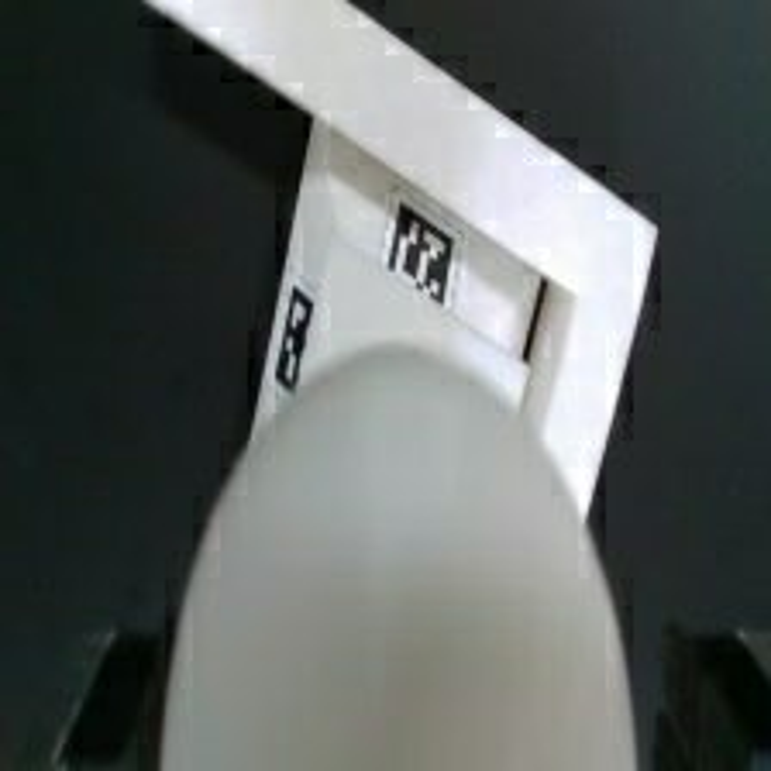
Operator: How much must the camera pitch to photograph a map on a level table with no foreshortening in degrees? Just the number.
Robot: 12
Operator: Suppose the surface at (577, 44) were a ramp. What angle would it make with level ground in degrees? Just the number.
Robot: 0
